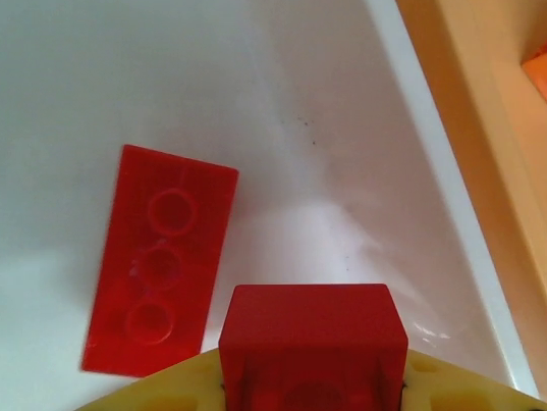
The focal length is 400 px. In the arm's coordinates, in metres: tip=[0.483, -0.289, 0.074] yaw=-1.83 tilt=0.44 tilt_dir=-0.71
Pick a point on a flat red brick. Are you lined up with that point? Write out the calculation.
Flat red brick: at (158, 259)
Going straight down, the gripper lands at: (311, 369)
Gap right in the picture ~ -0.037 m
Gap up in the picture ~ 0.024 m
Picture right, in the arm's axes = (cos(yaw), sin(yaw)) = (cos(-1.83), sin(-1.83)) = (-0.256, -0.967)
Picture up, in the arm's axes = (-sin(yaw), cos(yaw)) = (0.967, -0.256)
Move = gap right * picture right + gap up * picture up = -0.037 * (-0.256, -0.967) + 0.024 * (0.967, -0.256) = (0.033, 0.030) m
Goal = tip + move = (0.483, -0.289) + (0.033, 0.030) = (0.516, -0.259) m
Length of the move = sqrt(0.033**2 + 0.030**2) = 0.045 m
Lined up (within 0.02 m)? 0.045 >= 0.02, so no
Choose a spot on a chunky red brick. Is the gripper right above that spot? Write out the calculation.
Chunky red brick: at (312, 347)
Going straight down, the gripper lands at: (311, 369)
Gap right in the picture ~ -0.005 m
Gap up in the picture ~ 0.015 m
Picture right, in the arm's axes = (cos(yaw), sin(yaw)) = (cos(-1.83), sin(-1.83)) = (-0.256, -0.967)
Picture up, in the arm's axes = (-sin(yaw), cos(yaw)) = (0.967, -0.256)
Move = gap right * picture right + gap up * picture up = -0.005 * (-0.256, -0.967) + 0.015 * (0.967, -0.256) = (0.016, 0.001) m
Goal = tip + move = (0.483, -0.289) + (0.016, 0.001) = (0.499, -0.288) m
Length of the move = sqrt(0.016**2 + 0.001**2) = 0.016 m
Lined up (within 0.02 m)? 0.016 < 0.02, so yes
